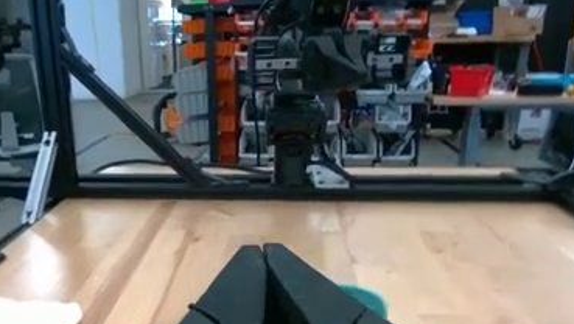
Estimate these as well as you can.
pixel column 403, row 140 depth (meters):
2.408
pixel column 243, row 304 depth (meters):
0.073
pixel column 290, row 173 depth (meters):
0.763
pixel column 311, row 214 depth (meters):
0.713
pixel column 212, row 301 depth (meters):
0.074
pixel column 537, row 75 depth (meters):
2.537
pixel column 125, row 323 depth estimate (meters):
0.433
